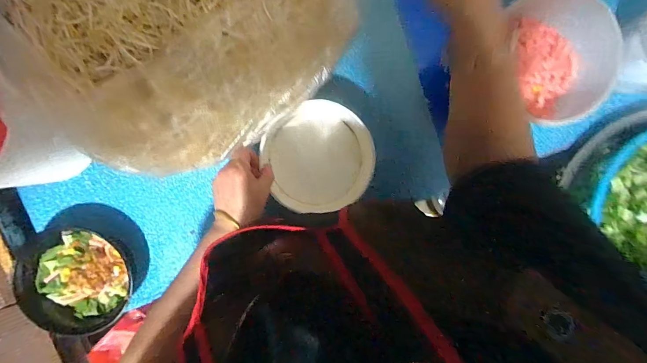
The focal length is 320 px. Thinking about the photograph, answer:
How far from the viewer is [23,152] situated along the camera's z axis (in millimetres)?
359

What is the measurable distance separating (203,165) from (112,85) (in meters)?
0.132

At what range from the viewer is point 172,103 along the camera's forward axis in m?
0.367

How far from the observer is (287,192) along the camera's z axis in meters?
0.479

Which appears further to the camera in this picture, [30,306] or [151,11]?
[30,306]

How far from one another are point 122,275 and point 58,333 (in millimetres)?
125

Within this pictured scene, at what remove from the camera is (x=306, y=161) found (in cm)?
48.2

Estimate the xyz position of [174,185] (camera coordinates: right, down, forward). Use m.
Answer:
(-0.238, 0.006, 0.506)

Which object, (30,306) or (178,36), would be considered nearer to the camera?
(178,36)

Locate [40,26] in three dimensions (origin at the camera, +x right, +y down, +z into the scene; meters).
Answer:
(-0.303, -0.167, 0.340)

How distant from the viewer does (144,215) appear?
0.507m

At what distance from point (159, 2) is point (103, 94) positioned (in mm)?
119

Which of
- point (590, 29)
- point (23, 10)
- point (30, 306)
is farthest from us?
point (30, 306)

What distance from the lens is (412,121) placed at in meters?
0.495

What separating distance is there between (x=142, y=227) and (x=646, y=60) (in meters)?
0.749

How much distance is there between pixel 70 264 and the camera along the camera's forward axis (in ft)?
1.593

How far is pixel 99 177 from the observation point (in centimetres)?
49.3

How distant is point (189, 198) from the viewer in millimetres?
508

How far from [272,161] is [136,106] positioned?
18.5 cm

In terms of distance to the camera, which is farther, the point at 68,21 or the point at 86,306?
the point at 86,306

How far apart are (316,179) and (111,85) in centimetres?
28.2

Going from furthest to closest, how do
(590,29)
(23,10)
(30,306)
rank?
(30,306)
(590,29)
(23,10)

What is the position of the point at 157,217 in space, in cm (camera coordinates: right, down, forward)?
(-26.6, 5.8, 50.9)
